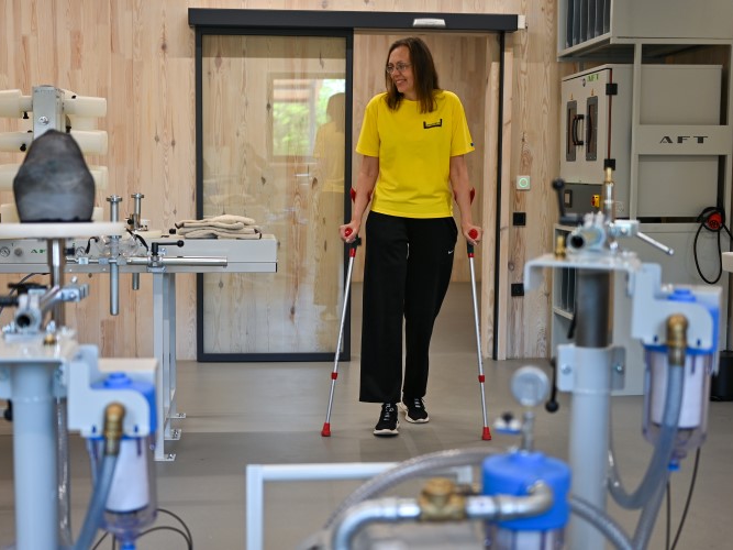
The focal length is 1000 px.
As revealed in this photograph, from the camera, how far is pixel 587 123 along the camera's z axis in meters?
5.57

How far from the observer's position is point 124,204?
597 centimetres

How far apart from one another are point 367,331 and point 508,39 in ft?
8.51

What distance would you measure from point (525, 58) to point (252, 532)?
15.4 feet

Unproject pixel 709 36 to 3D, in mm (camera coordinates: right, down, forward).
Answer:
(1774, -1232, 5258)

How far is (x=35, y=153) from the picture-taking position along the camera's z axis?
2003 millimetres

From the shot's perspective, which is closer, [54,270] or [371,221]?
[54,270]

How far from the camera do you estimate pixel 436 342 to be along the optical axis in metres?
6.92

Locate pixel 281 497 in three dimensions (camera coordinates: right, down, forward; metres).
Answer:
(-0.30, 0.79, 3.54)

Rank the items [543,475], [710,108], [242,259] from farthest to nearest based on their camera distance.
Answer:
[710,108] > [242,259] > [543,475]

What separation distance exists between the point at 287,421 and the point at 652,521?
2.83 meters

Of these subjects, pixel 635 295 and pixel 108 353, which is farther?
pixel 108 353

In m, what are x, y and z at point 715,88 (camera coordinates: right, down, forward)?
(1.83, -0.98, 5.32)

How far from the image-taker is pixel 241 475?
12.6 ft

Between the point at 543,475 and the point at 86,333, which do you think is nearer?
the point at 543,475

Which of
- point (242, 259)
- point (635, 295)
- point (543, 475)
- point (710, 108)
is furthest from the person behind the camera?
point (710, 108)

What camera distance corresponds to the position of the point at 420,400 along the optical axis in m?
4.64

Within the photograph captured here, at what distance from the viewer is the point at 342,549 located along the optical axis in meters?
1.61

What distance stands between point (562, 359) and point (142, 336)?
14.2 ft

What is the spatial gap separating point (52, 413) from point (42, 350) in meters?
0.13

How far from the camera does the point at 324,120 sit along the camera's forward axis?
20.3ft

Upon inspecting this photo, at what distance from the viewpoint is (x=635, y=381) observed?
5282 millimetres

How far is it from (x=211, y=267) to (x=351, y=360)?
2.43 meters
